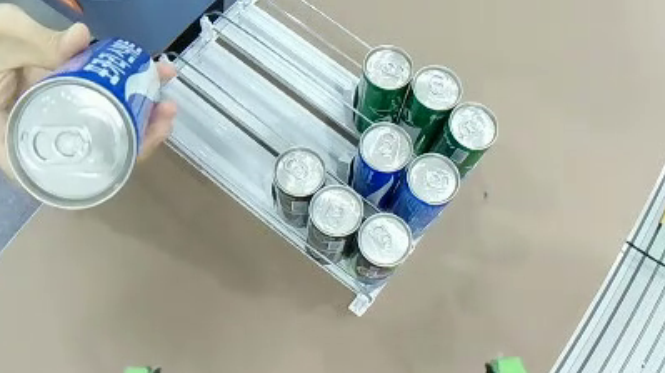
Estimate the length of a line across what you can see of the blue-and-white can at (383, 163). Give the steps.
Physical size: about 4.6 cm
Opposite edges: (359, 148), (399, 174)
Size in the image = sqrt((399 - 359)^2 + (174 - 148)^2) = 48 px
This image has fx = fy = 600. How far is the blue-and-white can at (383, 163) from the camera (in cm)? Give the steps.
Distance from the camera = focal length * physical size / size in the image = 600 * 4.6 / 48 = 57.5 cm
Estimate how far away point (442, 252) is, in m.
0.68
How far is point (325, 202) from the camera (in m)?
0.56
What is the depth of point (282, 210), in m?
0.62
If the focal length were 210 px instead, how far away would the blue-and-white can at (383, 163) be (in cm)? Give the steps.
Distance from the camera = focal length * physical size / size in the image = 210 * 4.6 / 48 = 20.1 cm
